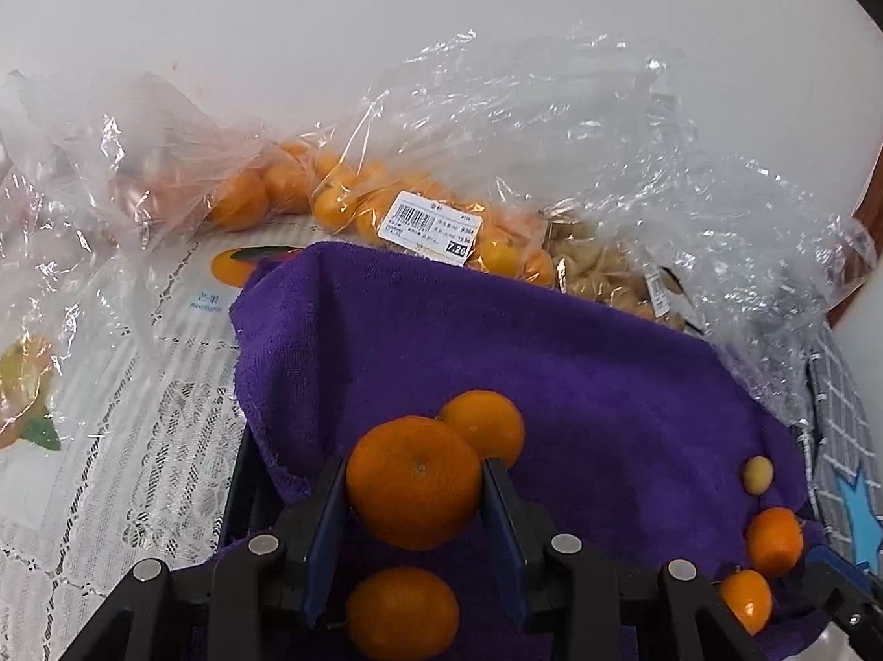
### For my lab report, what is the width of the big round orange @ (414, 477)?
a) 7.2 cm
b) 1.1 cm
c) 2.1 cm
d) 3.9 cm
d

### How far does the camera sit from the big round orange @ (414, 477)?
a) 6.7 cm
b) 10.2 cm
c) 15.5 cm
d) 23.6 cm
b

